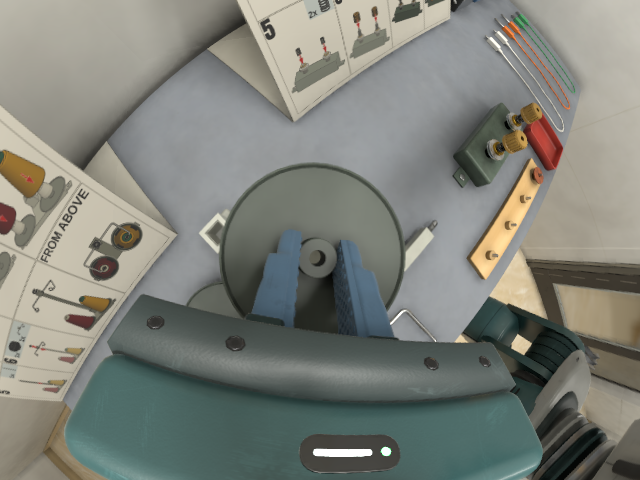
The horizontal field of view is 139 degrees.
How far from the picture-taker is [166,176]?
0.291 metres

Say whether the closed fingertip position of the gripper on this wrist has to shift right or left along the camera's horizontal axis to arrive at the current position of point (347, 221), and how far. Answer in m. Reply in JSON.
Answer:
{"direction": "right", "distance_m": 0.018}

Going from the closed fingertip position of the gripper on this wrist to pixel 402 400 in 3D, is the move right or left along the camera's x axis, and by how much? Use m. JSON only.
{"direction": "right", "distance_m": 0.020}

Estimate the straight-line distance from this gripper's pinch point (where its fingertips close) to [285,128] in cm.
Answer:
22.1

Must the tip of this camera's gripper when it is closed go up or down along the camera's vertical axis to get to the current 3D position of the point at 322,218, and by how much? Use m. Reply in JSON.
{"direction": "up", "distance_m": 0.019}

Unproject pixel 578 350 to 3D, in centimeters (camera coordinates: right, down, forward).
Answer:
(42.7, 18.2, 25.7)

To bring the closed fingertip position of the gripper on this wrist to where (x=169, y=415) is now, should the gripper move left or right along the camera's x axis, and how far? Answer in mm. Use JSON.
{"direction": "left", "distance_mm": 26}

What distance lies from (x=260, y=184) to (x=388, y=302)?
109 mm

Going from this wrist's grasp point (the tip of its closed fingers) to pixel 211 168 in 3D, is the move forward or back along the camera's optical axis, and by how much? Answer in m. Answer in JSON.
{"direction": "forward", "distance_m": 0.146}

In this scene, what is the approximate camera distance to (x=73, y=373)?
24.9 cm

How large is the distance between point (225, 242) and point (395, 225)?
106 mm

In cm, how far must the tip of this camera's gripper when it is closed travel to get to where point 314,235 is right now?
1.0

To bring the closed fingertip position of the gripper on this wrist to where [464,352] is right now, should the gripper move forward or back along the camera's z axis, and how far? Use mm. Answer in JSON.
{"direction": "back", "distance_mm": 86}

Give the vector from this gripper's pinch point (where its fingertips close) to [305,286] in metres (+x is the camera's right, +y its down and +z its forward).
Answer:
(-0.007, 0.022, 0.004)

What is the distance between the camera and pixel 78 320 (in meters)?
0.226

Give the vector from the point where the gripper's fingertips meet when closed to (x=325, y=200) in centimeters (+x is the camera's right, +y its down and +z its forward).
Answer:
(0.5, -3.0, 0.7)

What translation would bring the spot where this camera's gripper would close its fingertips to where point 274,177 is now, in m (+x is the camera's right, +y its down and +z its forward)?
(-0.026, -0.044, 0.003)

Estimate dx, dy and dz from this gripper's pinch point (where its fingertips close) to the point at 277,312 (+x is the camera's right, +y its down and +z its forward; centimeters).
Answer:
(-1.3, 1.8, -6.8)

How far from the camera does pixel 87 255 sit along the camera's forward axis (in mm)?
203

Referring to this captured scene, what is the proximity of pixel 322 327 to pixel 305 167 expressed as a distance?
0.099 meters
